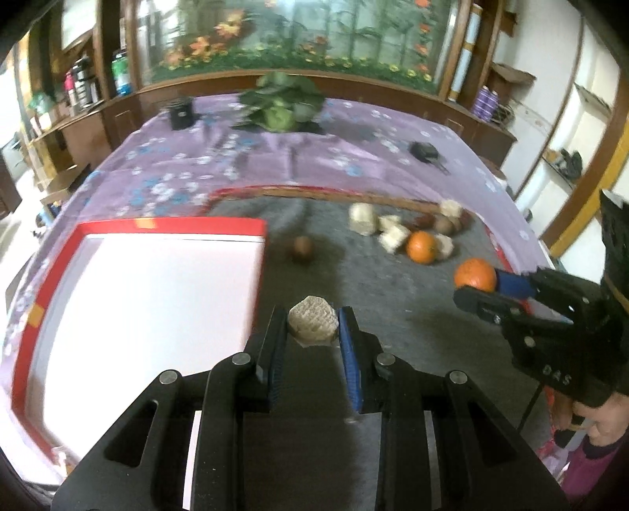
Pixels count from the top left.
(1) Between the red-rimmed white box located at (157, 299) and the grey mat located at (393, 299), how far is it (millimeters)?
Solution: 214 millimeters
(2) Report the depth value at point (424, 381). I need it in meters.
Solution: 0.068 meters
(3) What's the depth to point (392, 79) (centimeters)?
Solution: 105.7 centimeters
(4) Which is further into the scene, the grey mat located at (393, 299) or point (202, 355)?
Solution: the grey mat located at (393, 299)
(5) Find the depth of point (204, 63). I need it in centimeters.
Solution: 88.9 centimeters
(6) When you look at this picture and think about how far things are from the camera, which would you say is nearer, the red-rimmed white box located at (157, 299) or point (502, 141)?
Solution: the red-rimmed white box located at (157, 299)
